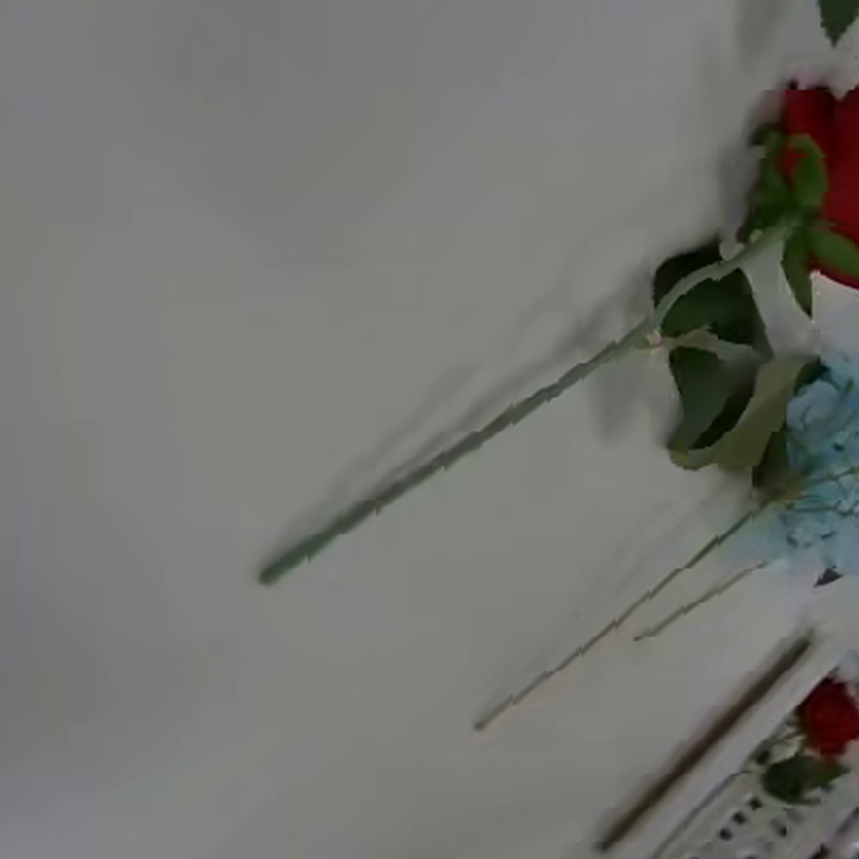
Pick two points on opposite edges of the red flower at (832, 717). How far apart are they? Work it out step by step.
Physical span ≈ 7.1 cm
Edge pixels: (807, 743), (854, 696)
Span in pixels = √((854 - 807)² + (743 - 696)²) = 66 px
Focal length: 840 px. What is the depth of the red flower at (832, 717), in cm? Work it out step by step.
Depth = focal length × physical span / span in pixels = 840 × 7.1 / 66 = 90.4 cm
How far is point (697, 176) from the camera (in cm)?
32.5
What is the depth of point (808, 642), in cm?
83.9
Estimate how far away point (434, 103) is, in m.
0.24
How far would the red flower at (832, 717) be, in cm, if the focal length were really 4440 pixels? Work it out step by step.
Depth = focal length × physical span / span in pixels = 4440 × 7.1 / 66 = 477.6 cm
